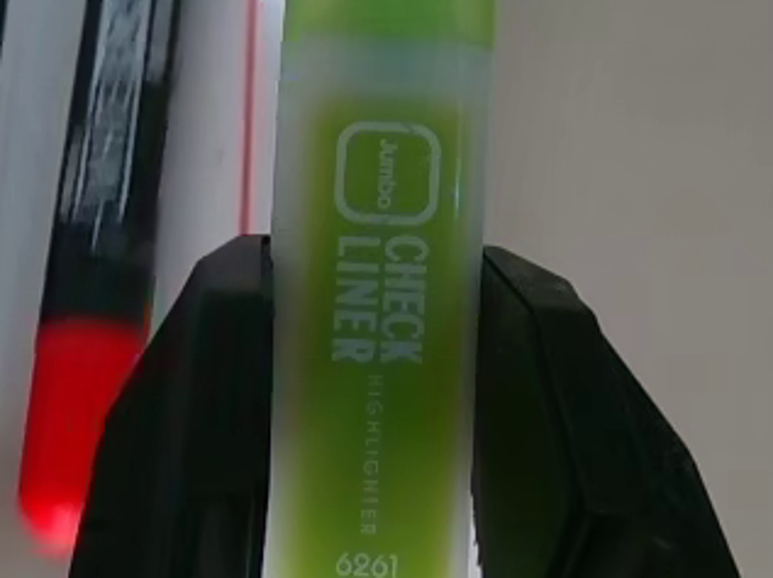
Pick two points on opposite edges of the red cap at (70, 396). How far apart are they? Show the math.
Actual size ≈ 3.2 cm
Endpoints: (27, 520), (97, 320)
Apparent size = sqrt((97 - 27)^2 + (520 - 320)^2) = 212 px
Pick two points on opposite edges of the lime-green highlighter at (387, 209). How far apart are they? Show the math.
Actual size ≈ 2.3 cm
Endpoints: (273, 204), (480, 214)
Apparent size = sqrt((480 - 273)^2 + (214 - 204)^2) = 207 px
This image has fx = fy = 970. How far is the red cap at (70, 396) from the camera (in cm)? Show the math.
Distance = focal length * actual size / apparent size = 970 * 3.2 / 212 = 14.6 cm
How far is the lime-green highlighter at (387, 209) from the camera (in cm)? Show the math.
Distance = focal length * actual size / apparent size = 970 * 2.3 / 207 = 10.8 cm
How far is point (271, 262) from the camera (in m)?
0.106
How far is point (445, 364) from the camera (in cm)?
10.4
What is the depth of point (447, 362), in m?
0.104
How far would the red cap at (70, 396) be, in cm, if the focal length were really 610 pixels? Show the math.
Distance = focal length * actual size / apparent size = 610 * 3.2 / 212 = 9.2 cm
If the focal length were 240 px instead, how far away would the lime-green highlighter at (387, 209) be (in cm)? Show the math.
Distance = focal length * actual size / apparent size = 240 * 2.3 / 207 = 2.7 cm
